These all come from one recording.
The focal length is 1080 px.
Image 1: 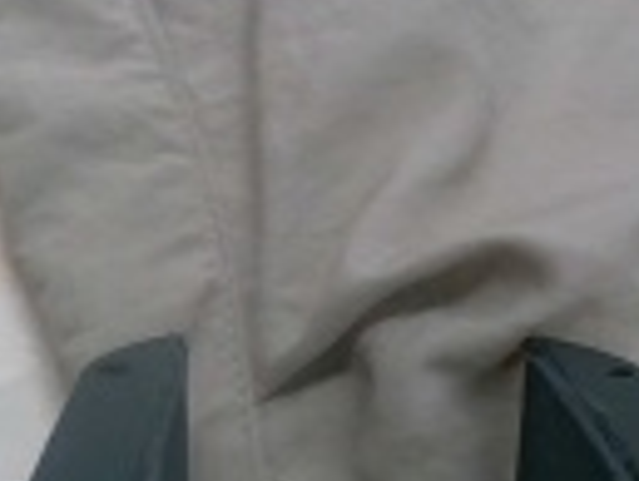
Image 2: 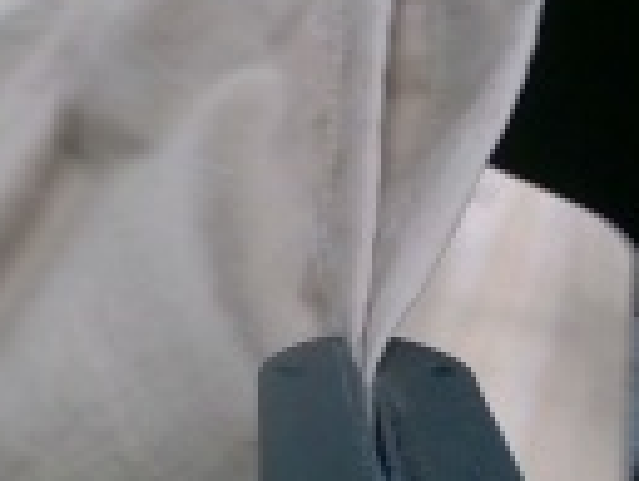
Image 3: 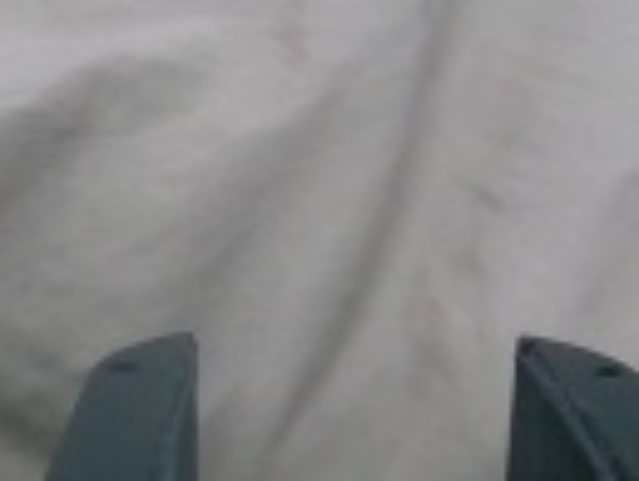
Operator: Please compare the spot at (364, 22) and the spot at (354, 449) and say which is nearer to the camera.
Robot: the spot at (354, 449)
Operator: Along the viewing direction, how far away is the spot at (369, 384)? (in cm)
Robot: around 12.9 cm
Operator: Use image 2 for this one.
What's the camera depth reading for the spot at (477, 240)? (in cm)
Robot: around 43.1 cm
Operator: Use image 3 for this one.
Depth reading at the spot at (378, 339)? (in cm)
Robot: around 13.4 cm
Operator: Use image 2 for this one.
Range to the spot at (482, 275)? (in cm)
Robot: around 41.2 cm
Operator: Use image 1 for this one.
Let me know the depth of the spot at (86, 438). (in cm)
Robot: around 8.0 cm
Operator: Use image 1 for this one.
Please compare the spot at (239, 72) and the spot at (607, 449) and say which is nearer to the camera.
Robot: the spot at (607, 449)
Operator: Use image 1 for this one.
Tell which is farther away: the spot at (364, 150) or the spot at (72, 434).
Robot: the spot at (364, 150)
